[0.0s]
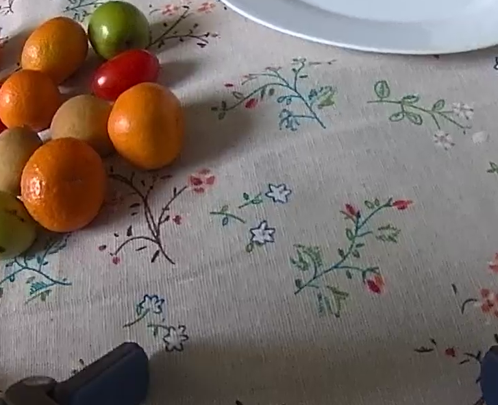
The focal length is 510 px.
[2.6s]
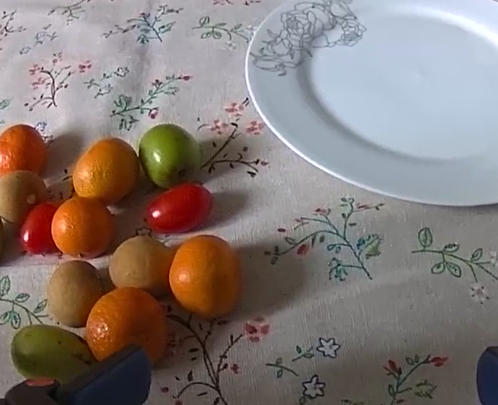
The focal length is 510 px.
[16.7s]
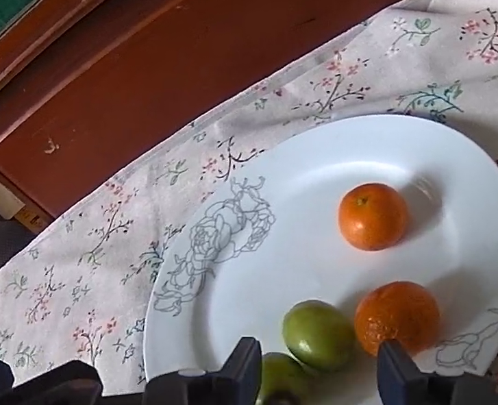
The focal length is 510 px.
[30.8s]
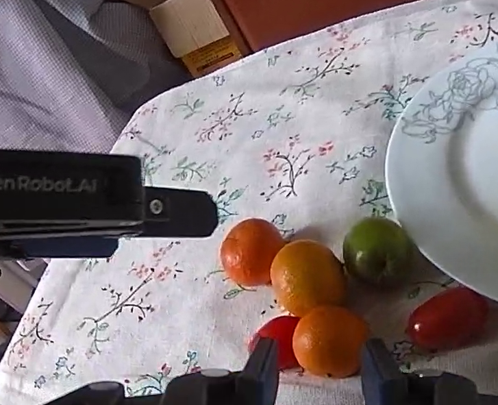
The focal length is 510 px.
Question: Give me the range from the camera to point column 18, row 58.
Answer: approximately 0.554 meters

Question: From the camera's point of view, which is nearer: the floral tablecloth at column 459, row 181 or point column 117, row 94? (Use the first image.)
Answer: the floral tablecloth at column 459, row 181

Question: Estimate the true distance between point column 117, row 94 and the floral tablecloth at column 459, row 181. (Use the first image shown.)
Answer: approximately 0.150 meters

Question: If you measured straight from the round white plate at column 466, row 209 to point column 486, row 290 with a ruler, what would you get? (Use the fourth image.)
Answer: approximately 0.052 meters

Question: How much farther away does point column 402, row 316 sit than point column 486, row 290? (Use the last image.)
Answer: approximately 0.031 meters

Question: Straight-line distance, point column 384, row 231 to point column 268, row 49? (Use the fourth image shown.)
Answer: approximately 0.270 meters

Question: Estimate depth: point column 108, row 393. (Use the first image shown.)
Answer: approximately 0.110 meters

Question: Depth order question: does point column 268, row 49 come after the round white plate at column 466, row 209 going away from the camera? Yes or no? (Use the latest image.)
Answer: yes

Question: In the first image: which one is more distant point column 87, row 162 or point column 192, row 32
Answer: point column 192, row 32

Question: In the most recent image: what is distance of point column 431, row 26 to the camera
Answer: approximately 0.333 meters

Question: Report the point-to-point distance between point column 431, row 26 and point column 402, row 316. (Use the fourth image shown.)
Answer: approximately 0.229 meters

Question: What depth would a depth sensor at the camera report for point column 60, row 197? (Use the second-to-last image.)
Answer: approximately 0.445 meters

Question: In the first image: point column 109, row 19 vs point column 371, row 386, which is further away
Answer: point column 109, row 19

